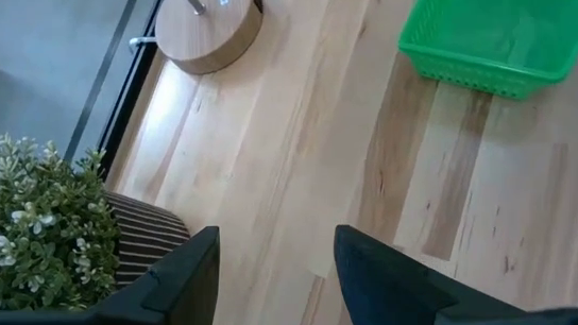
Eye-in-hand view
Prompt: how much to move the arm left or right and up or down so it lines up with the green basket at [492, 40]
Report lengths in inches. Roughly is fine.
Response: right: 8 / up: 3

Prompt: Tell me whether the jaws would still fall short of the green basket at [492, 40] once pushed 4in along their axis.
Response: yes

